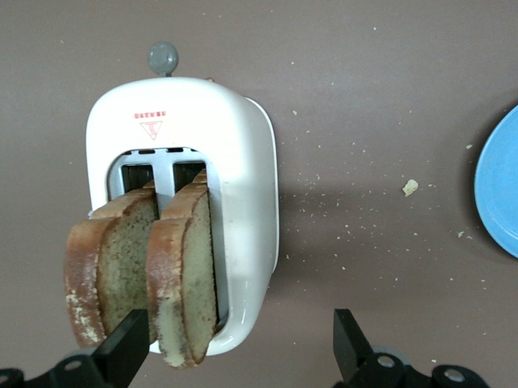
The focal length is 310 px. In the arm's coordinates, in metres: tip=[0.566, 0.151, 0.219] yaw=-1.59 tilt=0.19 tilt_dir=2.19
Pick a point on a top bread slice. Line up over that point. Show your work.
Top bread slice: pixel (180, 263)
Going straight down, the gripper lands at: (269, 244)
Gap right in the picture ≈ -0.033 m
Gap up in the picture ≈ 0.027 m (measured in the arm's xy plane; from this camera angle, the point appears below the landing spot)
Picture right, in the arm's axes = (cos(yaw), sin(yaw)) = (cos(-1.59), sin(-1.59)) = (-0.019, -1.000)
Picture up, in the arm's axes = (-sin(yaw), cos(yaw)) = (1.000, -0.019)
Move = gap right × picture right + gap up × picture up = -0.033 × (-0.019, -1.000) + 0.027 × (1.000, -0.019) = (0.028, 0.032) m
Target = tip + move = (0.566, 0.151) + (0.028, 0.032) = (0.594, 0.183) m
Distance to move = √(0.028² + 0.032²) = 0.043 m
Lined up already (within 0.02 m)? 0.043 ≥ 0.02, so no
